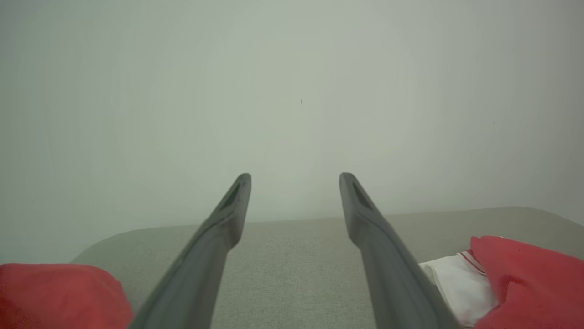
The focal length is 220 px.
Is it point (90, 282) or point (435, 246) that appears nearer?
point (90, 282)

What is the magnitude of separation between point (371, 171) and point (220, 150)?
416 mm

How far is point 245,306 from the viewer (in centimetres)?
27.2

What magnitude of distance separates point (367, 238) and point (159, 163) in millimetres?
612

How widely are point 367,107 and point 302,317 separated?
504 millimetres

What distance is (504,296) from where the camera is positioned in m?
0.221

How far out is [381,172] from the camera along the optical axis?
63.2 cm

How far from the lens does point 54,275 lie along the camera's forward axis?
0.193m

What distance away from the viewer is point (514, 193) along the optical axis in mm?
702

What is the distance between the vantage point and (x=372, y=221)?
8.0 cm

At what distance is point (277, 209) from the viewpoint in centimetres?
63.2

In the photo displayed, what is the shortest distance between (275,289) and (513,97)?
0.821m

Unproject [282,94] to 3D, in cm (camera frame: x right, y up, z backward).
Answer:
(-2.4, 19.8, -54.7)

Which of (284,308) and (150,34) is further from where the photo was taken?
(150,34)

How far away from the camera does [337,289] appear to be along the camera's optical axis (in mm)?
296

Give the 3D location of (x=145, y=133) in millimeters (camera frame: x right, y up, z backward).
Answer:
(-362, 101, -540)

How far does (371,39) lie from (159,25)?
49.1cm

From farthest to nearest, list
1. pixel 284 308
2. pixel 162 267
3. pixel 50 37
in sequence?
pixel 50 37 > pixel 162 267 > pixel 284 308

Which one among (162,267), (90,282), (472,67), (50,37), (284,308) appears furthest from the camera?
(472,67)

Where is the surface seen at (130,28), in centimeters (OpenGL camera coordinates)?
(-36.0, 32.5, -47.3)

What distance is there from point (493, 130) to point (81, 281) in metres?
0.932

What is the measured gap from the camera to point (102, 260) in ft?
1.194

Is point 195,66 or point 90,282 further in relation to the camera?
point 195,66
